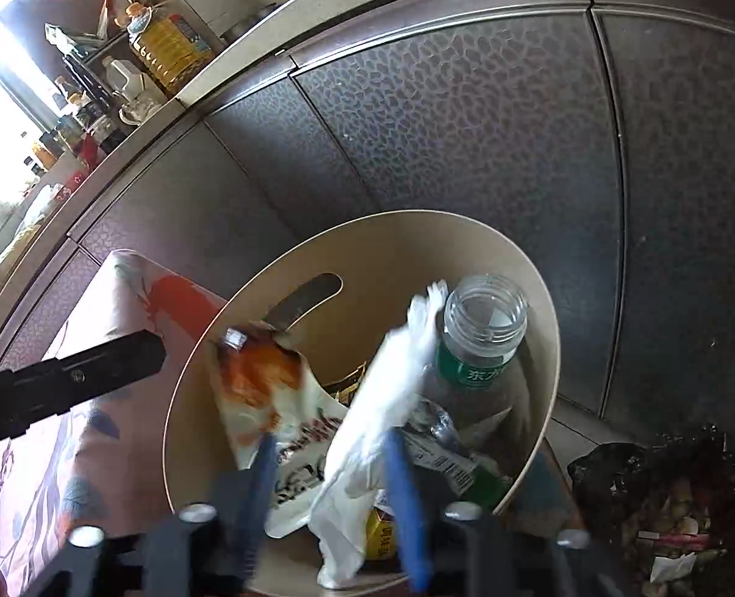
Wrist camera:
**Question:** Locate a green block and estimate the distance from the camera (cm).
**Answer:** green block not found

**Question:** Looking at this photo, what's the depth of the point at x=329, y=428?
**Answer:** around 18.8 cm

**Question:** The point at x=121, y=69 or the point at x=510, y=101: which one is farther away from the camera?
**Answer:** the point at x=121, y=69

